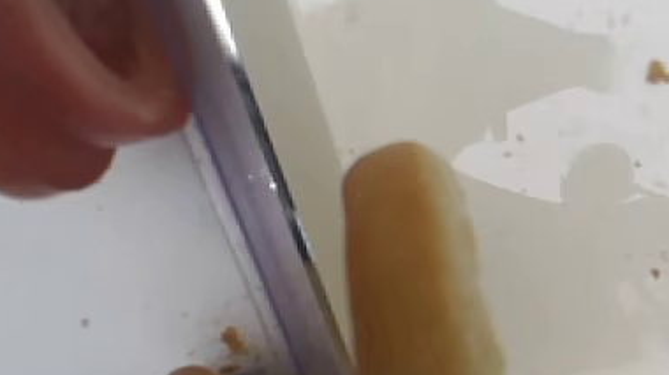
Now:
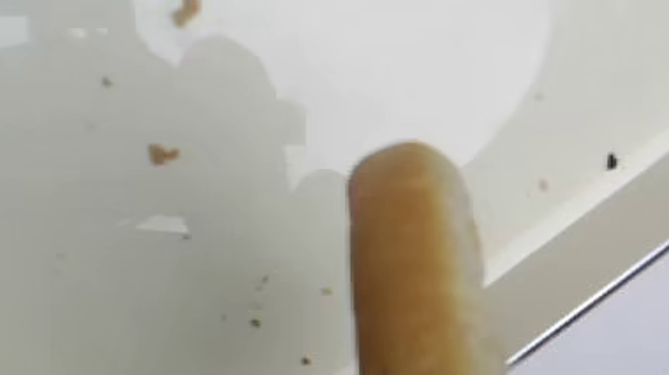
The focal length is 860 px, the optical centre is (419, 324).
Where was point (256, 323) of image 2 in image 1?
[656, 273]
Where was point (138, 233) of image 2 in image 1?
[599, 144]
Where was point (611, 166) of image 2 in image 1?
out of view
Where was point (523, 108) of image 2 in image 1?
out of view
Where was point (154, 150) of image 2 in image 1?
[657, 68]
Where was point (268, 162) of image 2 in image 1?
out of view
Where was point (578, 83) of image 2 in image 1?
out of view
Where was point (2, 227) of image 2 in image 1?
[486, 93]
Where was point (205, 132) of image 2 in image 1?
out of view
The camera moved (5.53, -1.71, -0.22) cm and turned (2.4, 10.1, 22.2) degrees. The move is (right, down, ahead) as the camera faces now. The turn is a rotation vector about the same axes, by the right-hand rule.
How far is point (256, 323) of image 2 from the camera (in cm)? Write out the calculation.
In image 1: (656, 273)
Lens distortion: small
Corrected for the turn = (656, 273) rotated by (-2.4, -10.1, -22.2) degrees = (474, 255)
Parallax in x = 474 - 256 = 218 px
Pixels from centre = 474 - 419 = 55 px
Depth = (focal length * move right - pixels from centre * move ahead) / parallax = (860 * 5.53 - 55 * (-0.22)) / 218 = (4755.8 - (-12.1)) / 218 = 4767.9 / 218 = 21.9 cm
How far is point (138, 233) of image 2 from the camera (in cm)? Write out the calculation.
In image 1: (599, 144)
Lens distortion: small
Corrected for the turn = (599, 144) rotated by (-2.4, -10.1, -22.2) degrees = (375, 158)
Parallax in x = 375 - 138 = 237 px
Pixels from centre = 375 - 419 = -44 px
Depth = (focal length * move right - pixels from centre * move ahead) / parallax = (860 * 5.53 - (-44) * (-0.22)) / 237 = (4755.8 - 9.68) / 237 = 4746.12 / 237 = 20.0 cm
